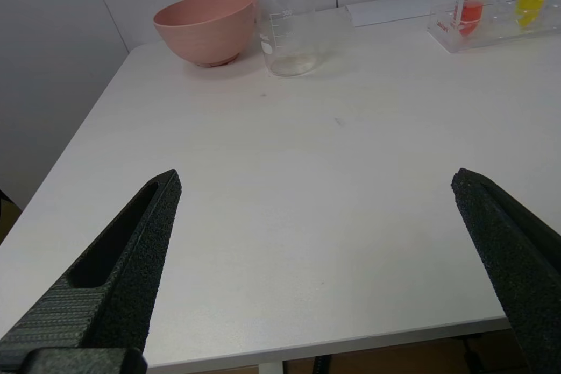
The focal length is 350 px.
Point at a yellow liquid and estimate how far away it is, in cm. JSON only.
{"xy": [527, 17], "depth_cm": 41.4}
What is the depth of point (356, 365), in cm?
21.4
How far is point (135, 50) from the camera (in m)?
0.59
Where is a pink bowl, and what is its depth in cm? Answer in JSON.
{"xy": [205, 27], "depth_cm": 44.5}
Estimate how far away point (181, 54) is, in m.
0.50
